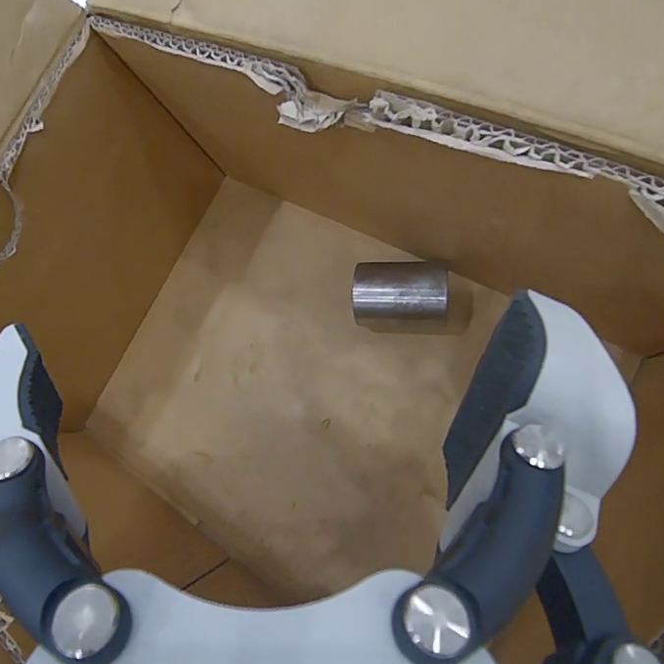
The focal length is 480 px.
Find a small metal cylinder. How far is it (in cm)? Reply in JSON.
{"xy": [403, 293], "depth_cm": 25.9}
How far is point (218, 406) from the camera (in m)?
0.319
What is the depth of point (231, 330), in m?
0.326
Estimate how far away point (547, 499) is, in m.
0.067
